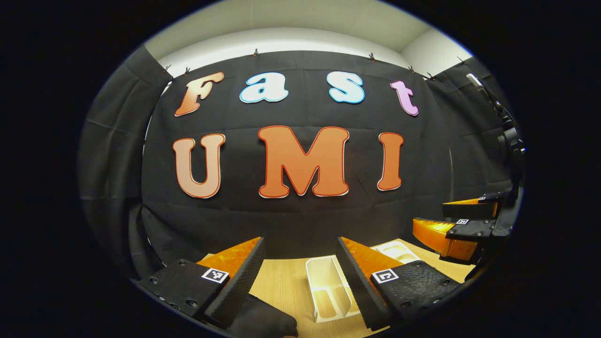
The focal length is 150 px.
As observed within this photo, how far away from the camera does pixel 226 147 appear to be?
56.8 cm

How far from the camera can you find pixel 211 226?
578mm

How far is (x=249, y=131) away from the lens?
0.572 metres

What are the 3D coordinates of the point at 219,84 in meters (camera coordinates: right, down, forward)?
(-0.412, -0.507, 0.561)

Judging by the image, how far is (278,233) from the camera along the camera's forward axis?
60.4 centimetres

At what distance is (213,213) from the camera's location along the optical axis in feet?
1.890

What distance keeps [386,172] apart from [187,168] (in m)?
0.929

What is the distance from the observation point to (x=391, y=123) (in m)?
0.615

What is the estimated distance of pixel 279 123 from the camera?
1.891 feet

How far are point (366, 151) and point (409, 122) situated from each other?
38.3 cm

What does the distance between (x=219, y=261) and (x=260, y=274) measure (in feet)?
2.013

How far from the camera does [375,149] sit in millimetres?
609

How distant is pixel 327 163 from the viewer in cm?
59.0

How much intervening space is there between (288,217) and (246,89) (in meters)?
0.676

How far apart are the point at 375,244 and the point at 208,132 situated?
1.021 m

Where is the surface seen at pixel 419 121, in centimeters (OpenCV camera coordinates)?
(71.2, -34.2, 64.1)

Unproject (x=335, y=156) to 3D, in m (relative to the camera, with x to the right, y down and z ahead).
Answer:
(0.143, -0.070, 0.593)

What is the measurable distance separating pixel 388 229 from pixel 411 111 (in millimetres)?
751
